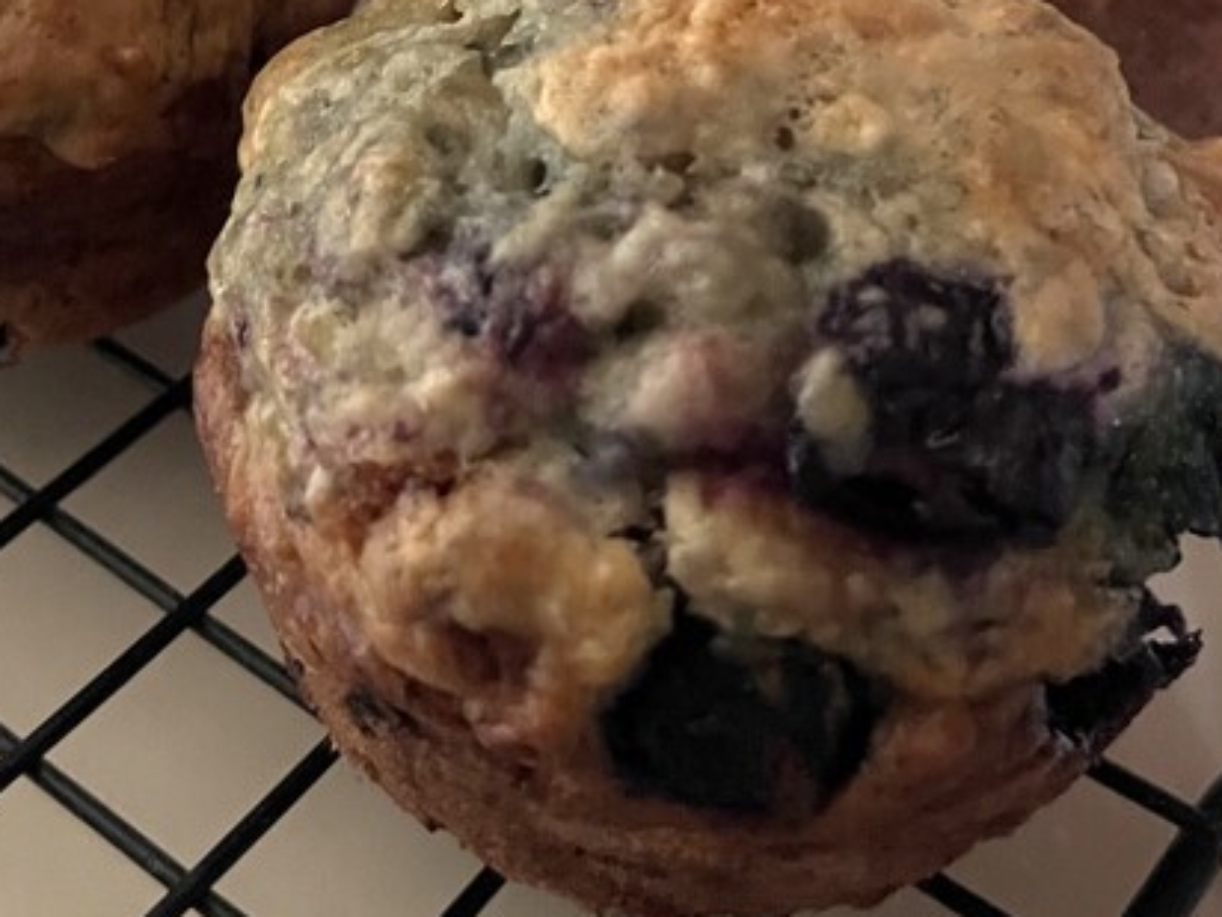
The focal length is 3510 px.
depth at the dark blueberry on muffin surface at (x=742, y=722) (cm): 21.8
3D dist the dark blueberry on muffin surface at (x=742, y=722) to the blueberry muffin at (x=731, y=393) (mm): 20
